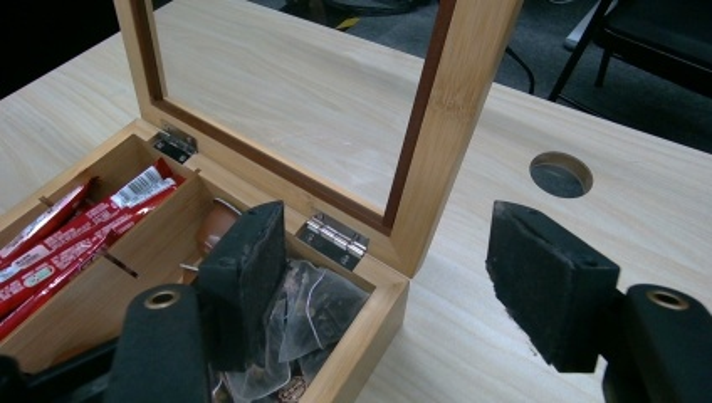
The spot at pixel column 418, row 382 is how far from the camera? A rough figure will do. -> 22cm.
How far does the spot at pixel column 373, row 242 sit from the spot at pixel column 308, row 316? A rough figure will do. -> 5cm.
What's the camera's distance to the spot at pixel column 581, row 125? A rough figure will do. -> 33cm.
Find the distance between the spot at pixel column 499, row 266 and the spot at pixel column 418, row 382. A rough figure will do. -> 17cm.
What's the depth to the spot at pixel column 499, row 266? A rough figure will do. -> 9cm.
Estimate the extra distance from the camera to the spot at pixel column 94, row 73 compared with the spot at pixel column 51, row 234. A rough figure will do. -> 21cm.
